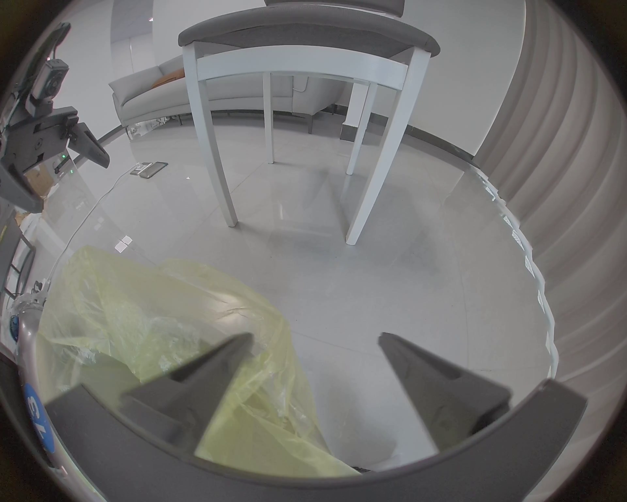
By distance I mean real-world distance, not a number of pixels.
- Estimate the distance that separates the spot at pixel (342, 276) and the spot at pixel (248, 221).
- ~300mm
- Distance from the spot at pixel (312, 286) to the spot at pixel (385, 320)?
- ~179mm
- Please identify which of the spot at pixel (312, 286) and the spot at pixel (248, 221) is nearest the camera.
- the spot at pixel (312, 286)
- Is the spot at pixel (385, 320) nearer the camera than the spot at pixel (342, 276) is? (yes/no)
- yes
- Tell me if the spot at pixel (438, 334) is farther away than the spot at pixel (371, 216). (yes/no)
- no
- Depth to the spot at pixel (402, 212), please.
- ~557mm
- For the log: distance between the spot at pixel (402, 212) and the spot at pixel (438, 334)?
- ~411mm
